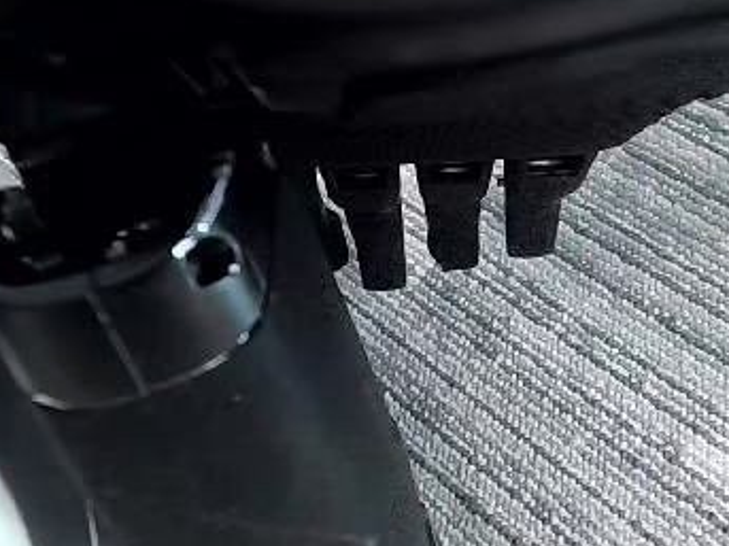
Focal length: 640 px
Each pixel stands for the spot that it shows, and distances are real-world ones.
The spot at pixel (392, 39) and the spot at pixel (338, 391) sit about 3.5 centimeters from each other.
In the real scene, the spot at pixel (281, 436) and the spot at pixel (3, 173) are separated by 6.7 centimeters, point to point.
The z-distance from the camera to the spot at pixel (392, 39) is 4.4 centimeters.
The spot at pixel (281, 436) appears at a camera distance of 6.1 centimeters.
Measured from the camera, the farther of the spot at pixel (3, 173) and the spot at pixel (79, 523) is the spot at pixel (3, 173).
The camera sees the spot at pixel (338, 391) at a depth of 6.5 centimeters.
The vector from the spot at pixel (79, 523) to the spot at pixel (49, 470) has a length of 0.7 centimeters.
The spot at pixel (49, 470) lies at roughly 6.3 centimeters from the camera.
